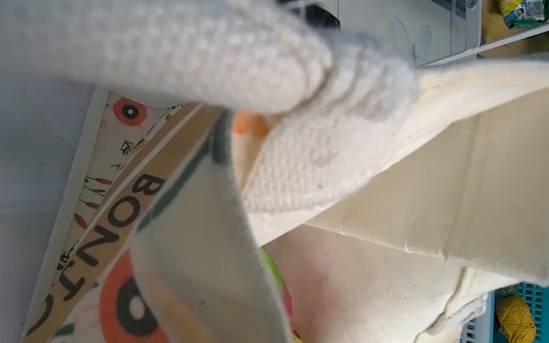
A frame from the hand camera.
The distance from the camera to the point at (x=13, y=218) is 24cm.
Along the camera's viewing axis, the point at (x=10, y=217) is 24cm out.
From where the picture was taken, the point at (x=14, y=147) is about 24cm away.
The distance from the camera to the point at (x=16, y=259) comes out to 24cm.
The distance from the camera to the point at (x=62, y=183) is 26cm.
